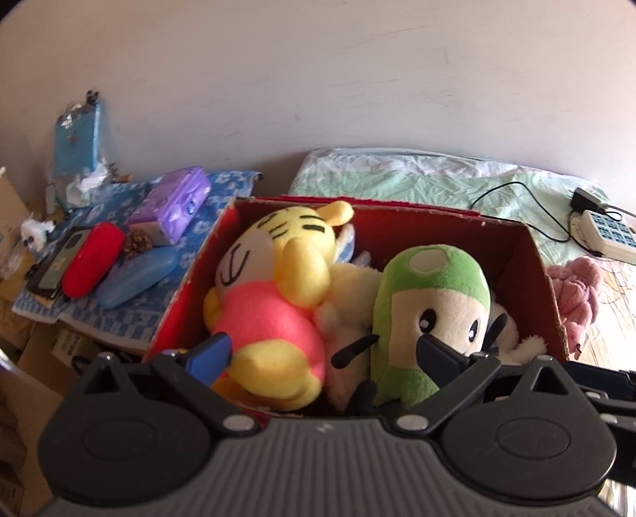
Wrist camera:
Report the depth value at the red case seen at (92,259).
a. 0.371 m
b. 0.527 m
a
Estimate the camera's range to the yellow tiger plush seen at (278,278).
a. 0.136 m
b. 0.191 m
b
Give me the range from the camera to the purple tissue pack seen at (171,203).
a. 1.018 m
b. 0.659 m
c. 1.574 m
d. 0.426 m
d
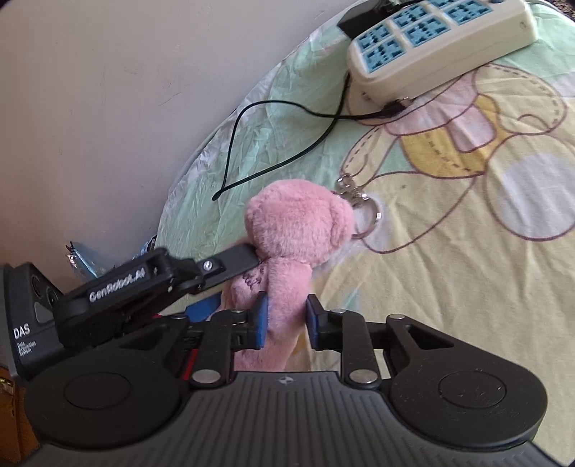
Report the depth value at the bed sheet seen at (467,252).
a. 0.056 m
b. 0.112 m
b
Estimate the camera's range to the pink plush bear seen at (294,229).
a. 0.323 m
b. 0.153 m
b
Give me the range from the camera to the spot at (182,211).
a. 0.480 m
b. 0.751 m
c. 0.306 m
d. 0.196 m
a
